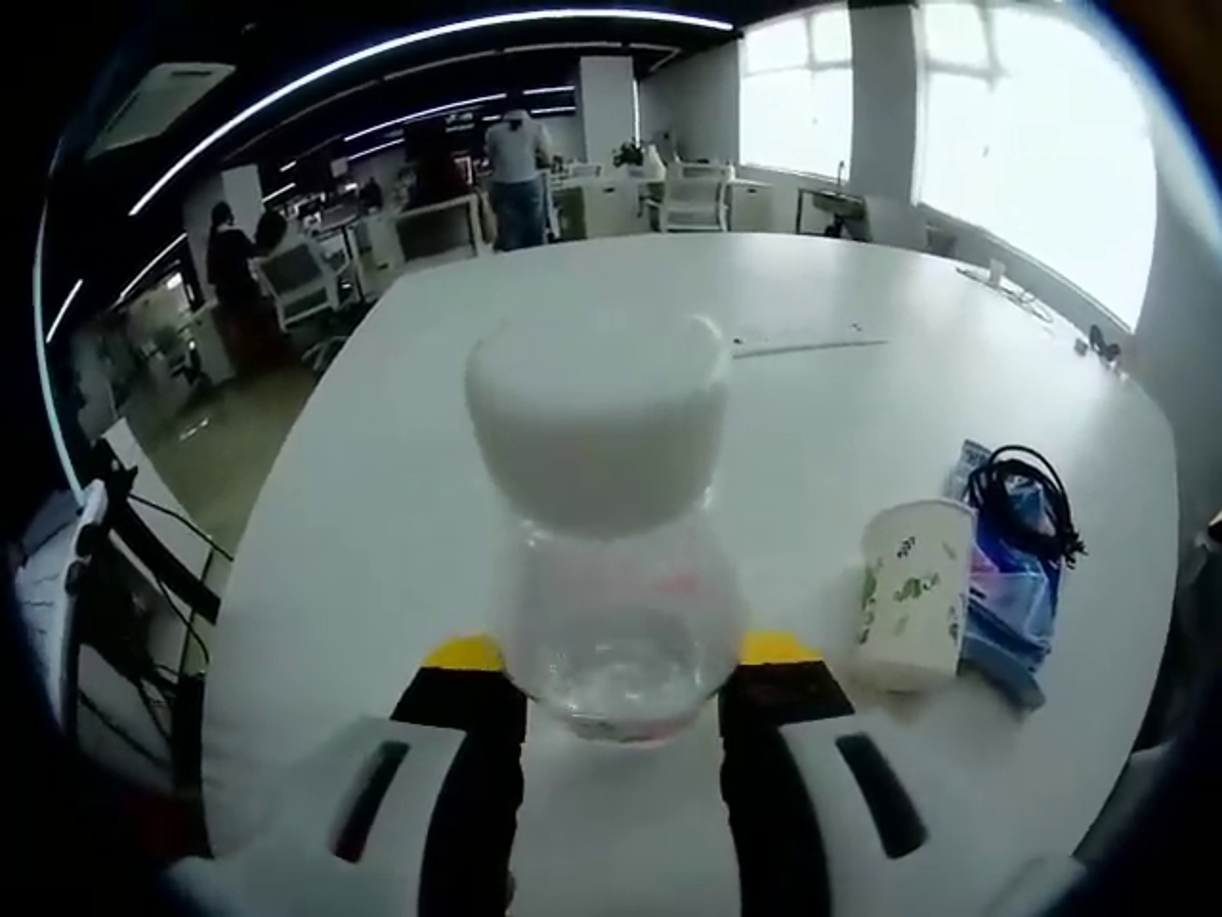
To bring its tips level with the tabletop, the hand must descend 71 millimetres.
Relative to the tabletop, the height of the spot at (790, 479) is 0 millimetres.
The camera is 192 millimetres above the tabletop.
